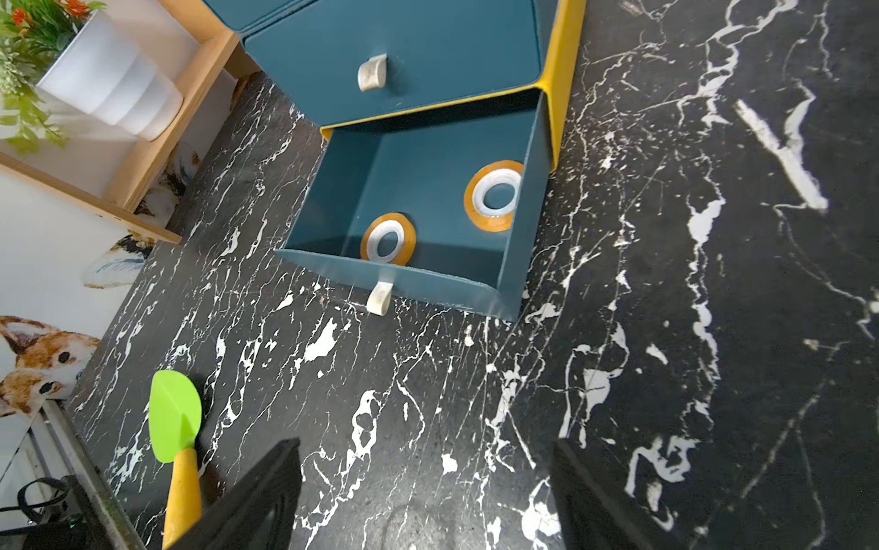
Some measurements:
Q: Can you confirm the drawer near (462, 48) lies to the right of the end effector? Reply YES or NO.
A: YES.
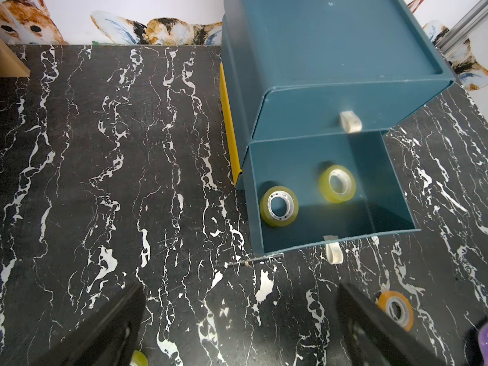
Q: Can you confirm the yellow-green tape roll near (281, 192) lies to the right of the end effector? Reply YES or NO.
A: YES.
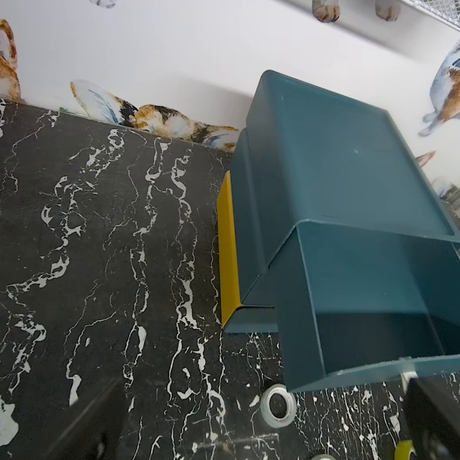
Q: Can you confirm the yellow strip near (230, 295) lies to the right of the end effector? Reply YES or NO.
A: NO.
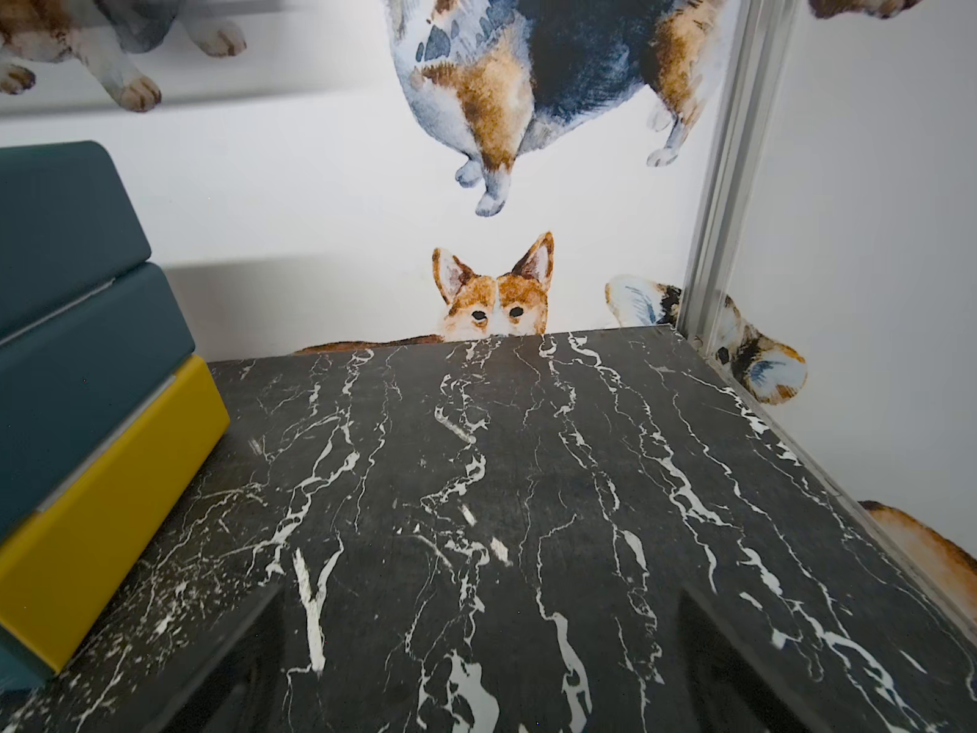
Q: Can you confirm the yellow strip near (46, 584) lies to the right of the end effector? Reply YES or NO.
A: NO.
